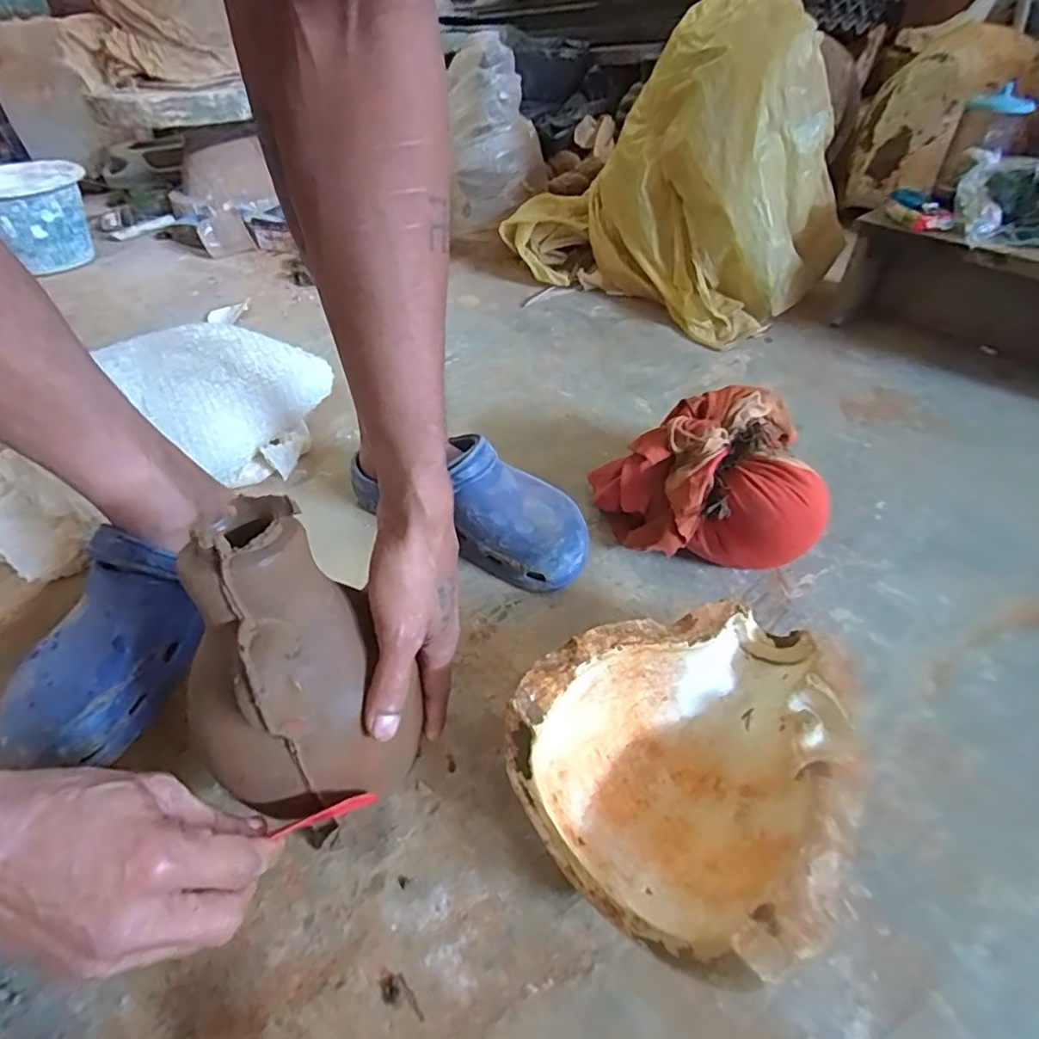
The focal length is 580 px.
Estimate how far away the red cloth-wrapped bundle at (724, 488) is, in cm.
55.0
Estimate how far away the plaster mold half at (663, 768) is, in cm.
38.2
